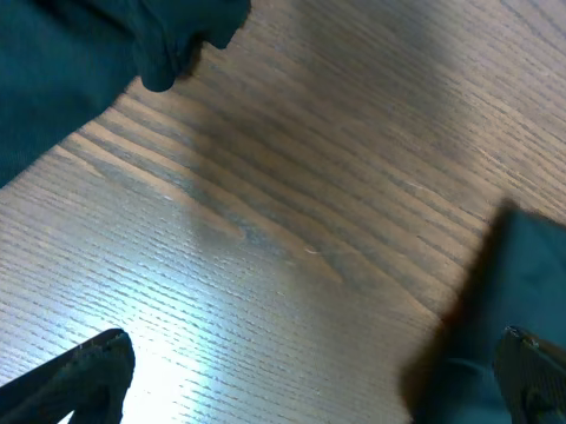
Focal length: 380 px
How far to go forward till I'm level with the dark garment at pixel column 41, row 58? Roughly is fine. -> approx. 11 centimeters
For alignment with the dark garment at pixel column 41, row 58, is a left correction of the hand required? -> yes
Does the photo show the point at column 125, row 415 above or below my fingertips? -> below
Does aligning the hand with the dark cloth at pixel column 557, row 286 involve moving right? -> yes
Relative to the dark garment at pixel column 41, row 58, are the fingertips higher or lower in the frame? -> lower
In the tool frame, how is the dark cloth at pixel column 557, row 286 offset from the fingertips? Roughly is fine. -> right 16 centimeters / down 8 centimeters / forward 13 centimeters
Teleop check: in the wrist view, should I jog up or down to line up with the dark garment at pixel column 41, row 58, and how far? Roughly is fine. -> up 6 centimeters
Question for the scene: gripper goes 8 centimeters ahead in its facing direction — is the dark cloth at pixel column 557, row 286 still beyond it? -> yes
